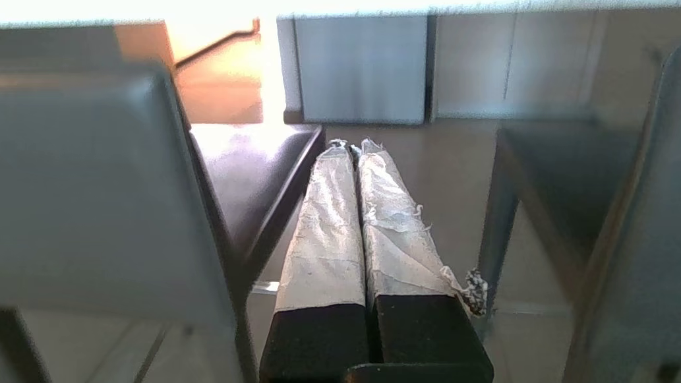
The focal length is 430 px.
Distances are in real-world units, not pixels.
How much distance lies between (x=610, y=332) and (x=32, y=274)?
0.529 m

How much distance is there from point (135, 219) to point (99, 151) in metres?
0.063

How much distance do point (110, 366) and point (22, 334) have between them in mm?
562

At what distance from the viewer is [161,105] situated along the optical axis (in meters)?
0.279

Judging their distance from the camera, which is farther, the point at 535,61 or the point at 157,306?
the point at 535,61

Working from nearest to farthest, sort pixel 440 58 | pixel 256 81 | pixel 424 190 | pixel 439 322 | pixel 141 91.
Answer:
pixel 439 322 < pixel 141 91 < pixel 424 190 < pixel 440 58 < pixel 256 81

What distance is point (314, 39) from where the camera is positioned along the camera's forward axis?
1.978m

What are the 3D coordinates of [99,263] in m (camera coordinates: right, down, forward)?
(-0.219, 0.065, 0.374)

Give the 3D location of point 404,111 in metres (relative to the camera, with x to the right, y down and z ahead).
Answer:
(0.306, -0.387, 2.086)

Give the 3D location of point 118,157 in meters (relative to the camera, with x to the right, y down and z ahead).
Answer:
(-0.163, -0.025, 0.303)

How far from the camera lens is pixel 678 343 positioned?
0.358 m

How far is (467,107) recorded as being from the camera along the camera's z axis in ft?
6.977

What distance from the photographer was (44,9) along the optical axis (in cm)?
32.8

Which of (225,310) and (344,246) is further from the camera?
(225,310)

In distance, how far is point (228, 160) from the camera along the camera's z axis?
0.628 metres

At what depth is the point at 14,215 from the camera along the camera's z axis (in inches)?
14.02

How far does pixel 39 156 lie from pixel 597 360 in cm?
49.5

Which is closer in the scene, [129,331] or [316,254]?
[316,254]

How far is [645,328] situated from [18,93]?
1.675ft

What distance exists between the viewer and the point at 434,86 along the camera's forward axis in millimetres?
2110

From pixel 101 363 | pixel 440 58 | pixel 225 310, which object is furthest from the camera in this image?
pixel 440 58

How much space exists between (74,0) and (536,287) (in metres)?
1.214

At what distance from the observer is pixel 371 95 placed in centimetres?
207.3
